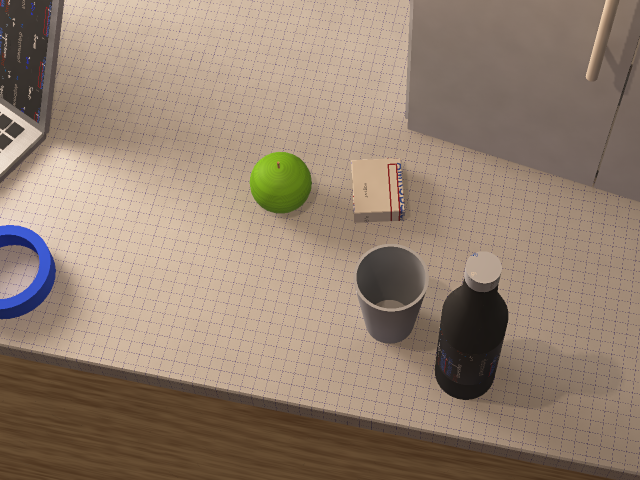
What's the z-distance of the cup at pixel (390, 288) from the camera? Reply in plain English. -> 4.0 ft or so.
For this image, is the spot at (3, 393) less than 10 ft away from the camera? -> yep
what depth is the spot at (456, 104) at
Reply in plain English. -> It's about 4.1 ft away.
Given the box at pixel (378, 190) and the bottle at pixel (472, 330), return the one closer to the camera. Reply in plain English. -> Should be the bottle.
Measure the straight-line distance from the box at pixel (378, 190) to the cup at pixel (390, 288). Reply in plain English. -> Roughly 0.4 ft.
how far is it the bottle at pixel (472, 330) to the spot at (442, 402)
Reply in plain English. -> Approximately 0.5 ft.
